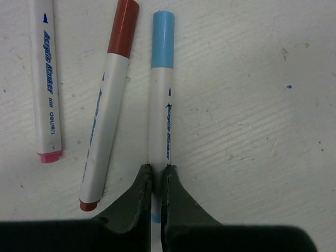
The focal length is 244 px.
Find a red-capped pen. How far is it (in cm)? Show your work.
Pixel: (108, 101)
Endpoints: (96, 102), (120, 107)
Apparent size = sqrt((120 - 96)**2 + (107 - 102)**2) = 25 px
Physical size ~ 1.3 cm
Distance from the camera = focal length * physical size / apparent size = 244 * 1.3 / 25 = 12.7 cm
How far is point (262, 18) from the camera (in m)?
0.14
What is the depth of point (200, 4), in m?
0.14
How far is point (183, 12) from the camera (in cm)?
14.0
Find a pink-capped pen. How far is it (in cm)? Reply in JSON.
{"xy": [43, 70], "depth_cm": 13.1}
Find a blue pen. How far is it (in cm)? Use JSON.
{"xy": [160, 95], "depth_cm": 13.7}
